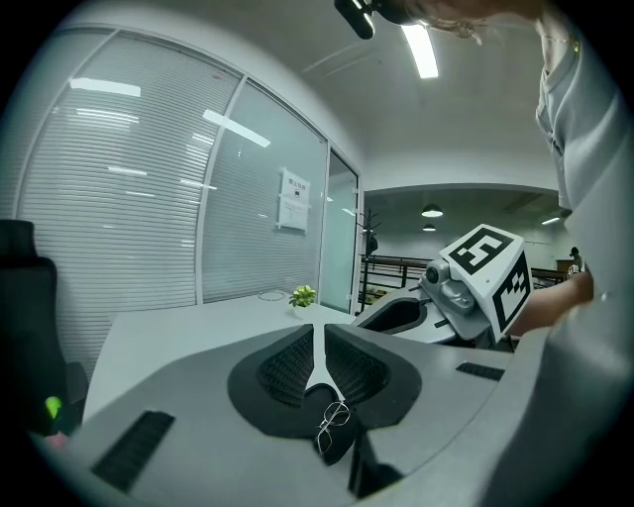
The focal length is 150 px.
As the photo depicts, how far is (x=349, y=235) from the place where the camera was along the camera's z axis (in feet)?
6.93

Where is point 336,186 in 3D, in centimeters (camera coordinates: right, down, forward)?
(23.0, -82.6, 175.4)

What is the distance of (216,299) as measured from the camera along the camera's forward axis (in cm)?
75.5

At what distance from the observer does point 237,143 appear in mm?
757

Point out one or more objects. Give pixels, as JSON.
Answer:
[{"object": "glasses", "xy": [333, 421]}]

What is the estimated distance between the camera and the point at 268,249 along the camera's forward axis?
40.85 inches

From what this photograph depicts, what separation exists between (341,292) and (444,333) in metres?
2.03

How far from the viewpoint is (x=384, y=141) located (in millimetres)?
2121

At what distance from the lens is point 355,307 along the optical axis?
2.33 m

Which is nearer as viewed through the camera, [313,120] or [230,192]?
[230,192]

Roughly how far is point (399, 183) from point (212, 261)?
8.216 feet

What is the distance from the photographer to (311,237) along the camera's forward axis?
4.575 feet

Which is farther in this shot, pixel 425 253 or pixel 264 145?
pixel 425 253

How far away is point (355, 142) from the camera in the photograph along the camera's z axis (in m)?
2.02

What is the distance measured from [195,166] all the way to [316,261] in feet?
4.00

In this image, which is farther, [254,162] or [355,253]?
[355,253]

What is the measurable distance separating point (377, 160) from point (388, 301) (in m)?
2.78

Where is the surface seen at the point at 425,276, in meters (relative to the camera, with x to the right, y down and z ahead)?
(0.125, 0.028, 0.151)
